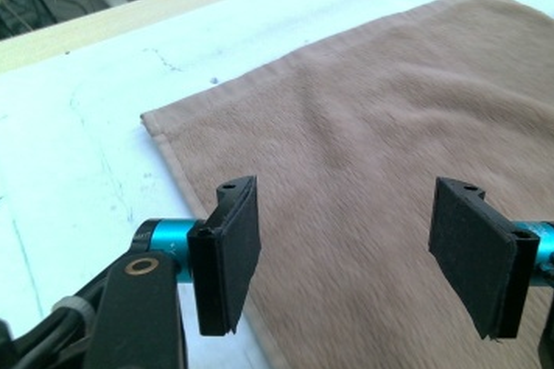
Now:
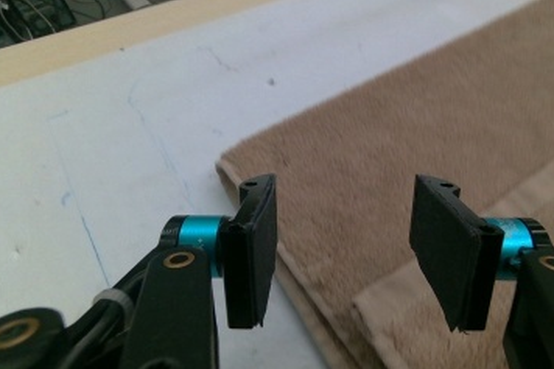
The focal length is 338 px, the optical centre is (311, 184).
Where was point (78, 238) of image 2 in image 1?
[7, 241]
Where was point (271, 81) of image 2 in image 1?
[214, 80]
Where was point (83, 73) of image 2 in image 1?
[26, 78]
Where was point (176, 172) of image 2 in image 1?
[112, 172]
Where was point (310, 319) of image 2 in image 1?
hidden
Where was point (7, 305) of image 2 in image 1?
out of view
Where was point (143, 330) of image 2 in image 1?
on the gripper
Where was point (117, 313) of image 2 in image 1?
on the gripper
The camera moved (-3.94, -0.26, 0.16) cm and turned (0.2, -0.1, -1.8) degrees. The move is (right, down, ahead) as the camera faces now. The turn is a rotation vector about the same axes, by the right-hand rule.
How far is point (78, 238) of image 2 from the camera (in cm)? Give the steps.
Match in image 1: (7, 241)
Lens distortion: small
Corrected for the turn = (7, 241) rotated by (-0.2, 0.1, 1.8) degrees = (6, 233)
Shift in x = 6 - 78 = -72 px
Pixels from centre = 6 - 311 = -305 px
Depth = (focal length * move right - pixels from centre * move ahead) / shift = (338 * (-3.94) - (-305) * 0.16) / (-72) = (-1331.72 - (-48.8)) / (-72) = -1282.92 / (-72) = 17.8 cm
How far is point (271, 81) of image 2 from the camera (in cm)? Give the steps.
Match in image 1: (214, 80)
Lens distortion: small
Corrected for the turn = (214, 80) rotated by (-0.2, 0.1, 1.8) degrees = (218, 78)
Shift in x = 218 - 271 = -53 px
Pixels from centre = 218 - 311 = -93 px
Depth = (focal length * move right - pixels from centre * move ahead) / shift = (338 * (-3.94) - (-93) * 0.16) / (-53) = (-1331.72 - (-14.88)) / (-53) = -1316.84 / (-53) = 24.8 cm
